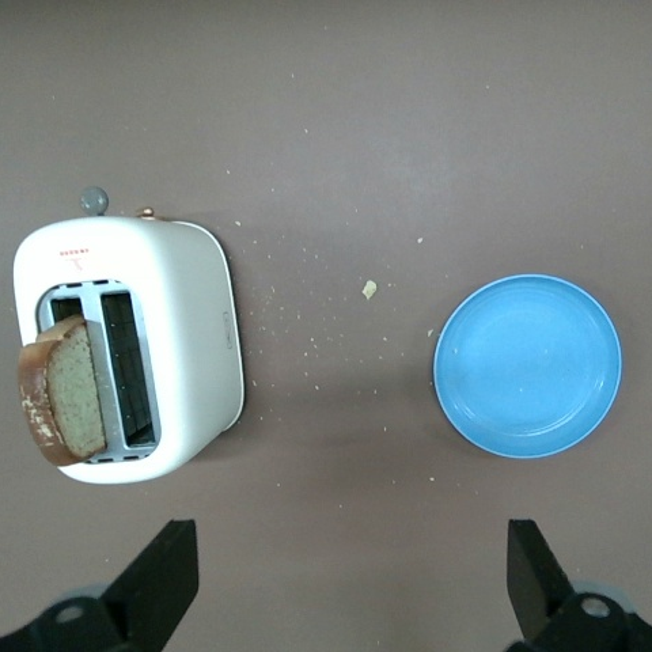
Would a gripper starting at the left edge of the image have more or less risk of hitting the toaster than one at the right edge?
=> more
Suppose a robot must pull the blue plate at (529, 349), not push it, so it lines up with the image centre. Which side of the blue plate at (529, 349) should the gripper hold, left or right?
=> left
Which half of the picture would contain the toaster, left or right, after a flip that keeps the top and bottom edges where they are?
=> right
